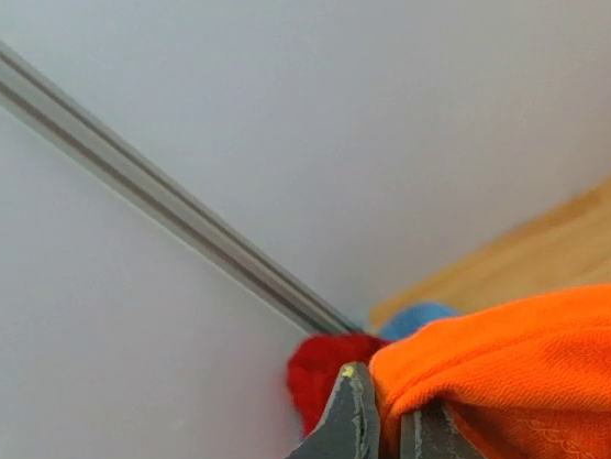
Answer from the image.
Q: What's the z-distance of pixel (x=443, y=21) from the camera? (Unit: cm) A rough figure will do. Don't use digits.
A: sixty centimetres
Q: What's the z-distance of pixel (x=346, y=294) from the camera? (Unit: cm) A rough figure will do. Don't use digits.
A: eighty-three centimetres
Q: What's the z-distance of the pinched cloth @ (x=609, y=372) from the camera? (Unit: cm) A rough figure will do. Don't use digits.
A: twelve centimetres
Q: What's the z-distance of pixel (x=4, y=135) from the camera? (Unit: cm) A rough figure will do. Don't use digits.
A: sixty-one centimetres
Q: What's the z-distance of pixel (x=375, y=1) from the camera? (Unit: cm) A rough figure will do. Don't use digits.
A: fifty-nine centimetres
Q: What's the z-distance of pixel (x=335, y=246) from the camera? (Unit: cm) A rough figure will do. Don't use digits.
A: seventy-eight centimetres
Q: How far from the camera would you say pixel (x=550, y=42) is? (Unit: cm) A rough figure will do. Don't use digits.
A: sixty-one centimetres
